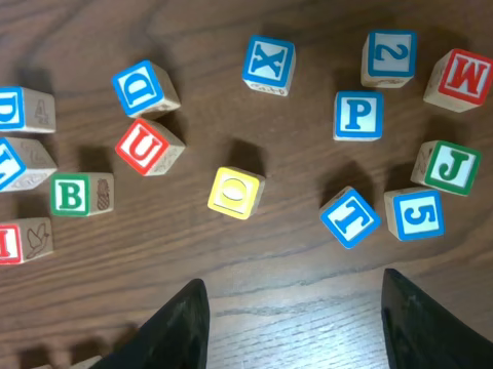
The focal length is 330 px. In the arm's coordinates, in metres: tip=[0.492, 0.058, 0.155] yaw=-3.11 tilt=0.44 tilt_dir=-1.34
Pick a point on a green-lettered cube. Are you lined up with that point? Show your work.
Green-lettered cube: at (446, 168)
Spot straight below the gripper: (306, 229)
Error right in the image ≈ 0.091 m
Error up in the image ≈ 0.045 m
Image right, in the arm's axes = (cos(yaw), sin(yaw)) = (cos(-3.11), sin(-3.11)) = (-1.000, -0.032)
Image up, in the arm's axes = (-sin(yaw), cos(yaw)) = (0.032, -1.000)
Move = error right · image right + error up · image up = 0.091 · (-1.000, -0.032) + 0.045 · (0.032, -1.000) = (-0.090, -0.048) m
Goal = tip + move = (0.492, 0.058) + (-0.090, -0.048) = (0.402, 0.010) m
Length of the move = √((-0.090)² + (-0.048)²) = 0.102 m
Lined up (within 0.02 m)? 0.102 ≥ 0.02, so no
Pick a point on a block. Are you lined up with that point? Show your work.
Block: at (464, 71)
Spot straight below the gripper: (306, 229)
Error right in the image ≈ 0.101 m
Error up in the image ≈ 0.107 m
Image right, in the arm's axes = (cos(yaw), sin(yaw)) = (cos(-3.11), sin(-3.11)) = (-1.000, -0.032)
Image up, in the arm's axes = (-sin(yaw), cos(yaw)) = (0.032, -1.000)
Move = error right · image right + error up · image up = 0.101 · (-1.000, -0.032) + 0.107 · (0.032, -1.000) = (-0.098, -0.110) m
Goal = tip + move = (0.492, 0.058) + (-0.098, -0.110) = (0.394, -0.052) m
Length of the move = √((-0.098)² + (-0.110)²) = 0.147 m
Lined up (within 0.02 m)? 0.147 ≥ 0.02, so no
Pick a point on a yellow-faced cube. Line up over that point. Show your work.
Yellow-faced cube: at (238, 186)
Spot straight below the gripper: (306, 229)
Error right in the image ≈ -0.045 m
Error up in the image ≈ 0.033 m
Image right, in the arm's axes = (cos(yaw), sin(yaw)) = (cos(-3.11), sin(-3.11)) = (-1.000, -0.032)
Image up, in the arm's axes = (-sin(yaw), cos(yaw)) = (0.032, -1.000)
Move = error right · image right + error up · image up = -0.045 · (-1.000, -0.032) + 0.033 · (0.032, -1.000) = (0.046, -0.032) m
Goal = tip + move = (0.492, 0.058) + (0.046, -0.032) = (0.538, 0.026) m
Length of the move = √(0.046² + (-0.032)²) = 0.056 m
Lined up to begin with (within 0.02 m)? 0.056 ≥ 0.02, so no
